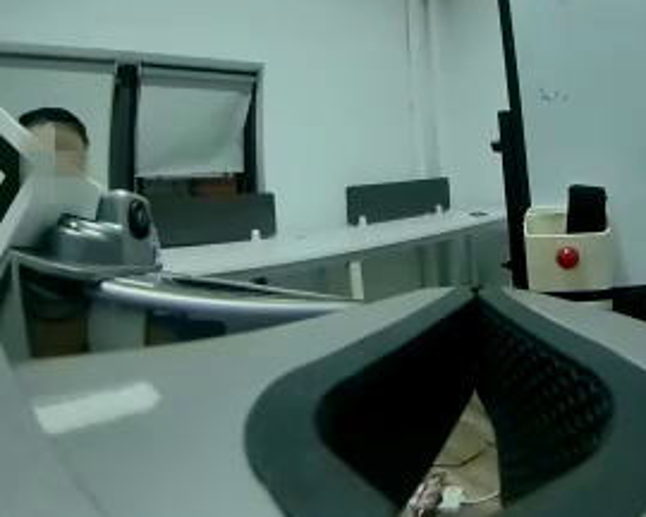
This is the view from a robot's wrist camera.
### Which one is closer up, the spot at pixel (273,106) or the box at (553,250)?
The box at (553,250)

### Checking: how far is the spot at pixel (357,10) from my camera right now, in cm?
219.3 cm

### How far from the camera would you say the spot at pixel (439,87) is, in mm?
2498 mm

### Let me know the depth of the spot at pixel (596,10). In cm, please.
35.7 cm

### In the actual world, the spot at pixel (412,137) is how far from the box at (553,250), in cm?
234.5 cm

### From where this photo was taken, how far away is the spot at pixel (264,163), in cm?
228.0 cm

